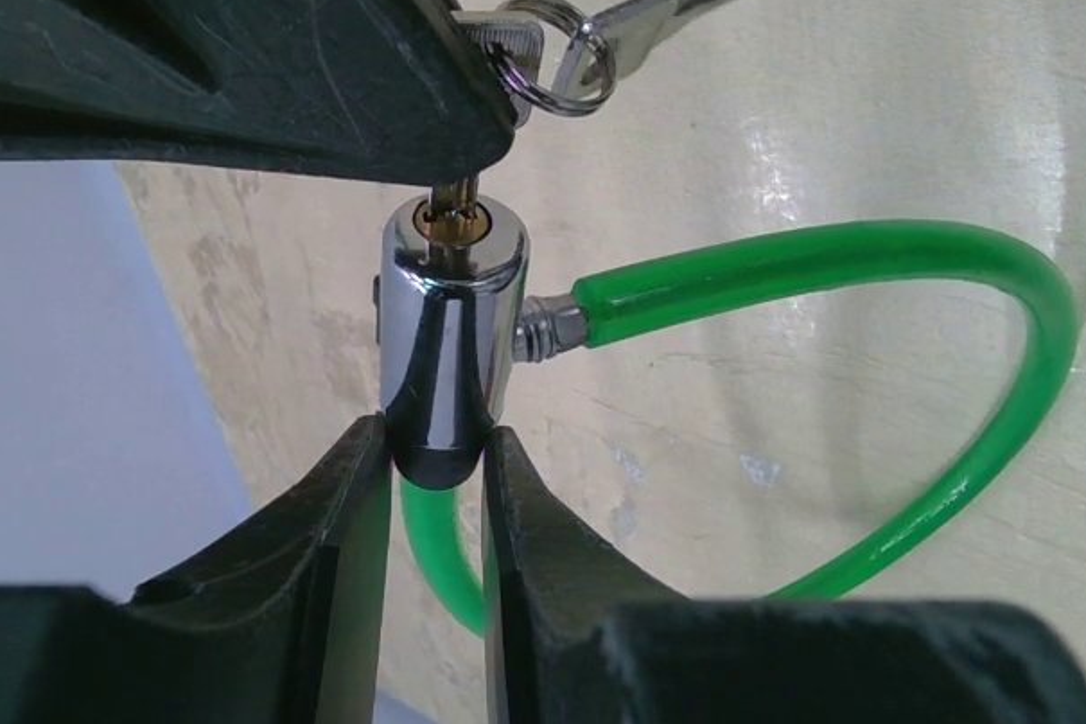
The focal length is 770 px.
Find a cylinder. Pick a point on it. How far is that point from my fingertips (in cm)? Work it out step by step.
Where the fingertips would meet: at (436, 430), depth ~ 14.8 cm
Cylinder: at (453, 277), depth ~ 10.5 cm
Forward = object depth - fingertip depth = 10.5 - 14.8 = -4.3 cm
Right of the fingertips ~ 0.5 cm
Down from the fingertips ~ -2.8 cm
Total distance = sqrt(forward**2 + right**2 + down**2) = sqrt((-4.3)**2 + 0.5**2 + (-2.8)**2) = 5.2 cm
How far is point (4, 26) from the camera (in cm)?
6.9
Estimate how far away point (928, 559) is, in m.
0.29
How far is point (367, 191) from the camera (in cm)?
42.4
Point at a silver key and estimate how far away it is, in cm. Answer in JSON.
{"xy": [507, 31], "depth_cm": 9.1}
